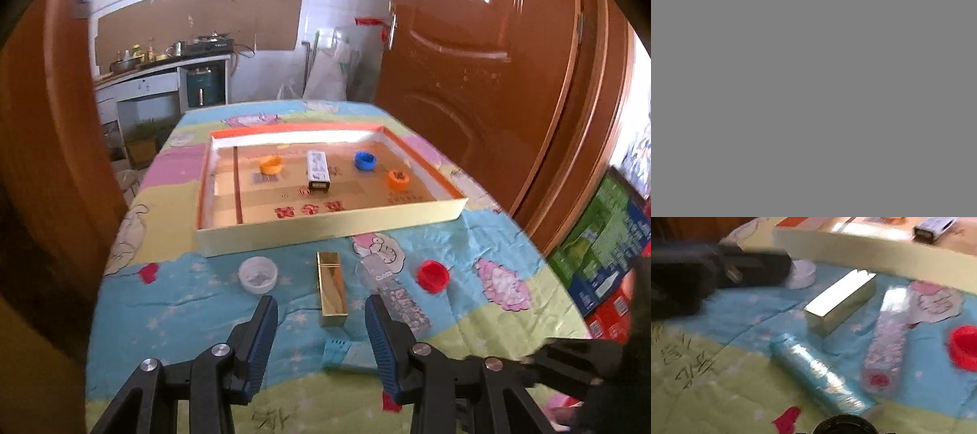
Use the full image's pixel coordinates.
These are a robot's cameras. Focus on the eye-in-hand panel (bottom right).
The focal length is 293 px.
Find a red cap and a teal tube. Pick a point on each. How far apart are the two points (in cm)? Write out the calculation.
Red cap: at (971, 348), depth: about 17.4 cm
Teal tube: at (820, 374), depth: about 16.0 cm
Gap across the image: about 9.5 cm
Depth gap = 17.4 - 16.0 = 1.4 cm
Total distance = sqrt(gap across the image^2 + depth gap^2) = sqrt(9.5^2 + 1.4^2) = 9.6 cm
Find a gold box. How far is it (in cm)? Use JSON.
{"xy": [841, 301], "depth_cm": 19.4}
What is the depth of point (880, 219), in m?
0.315
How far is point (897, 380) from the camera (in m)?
0.152
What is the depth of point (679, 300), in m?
0.067
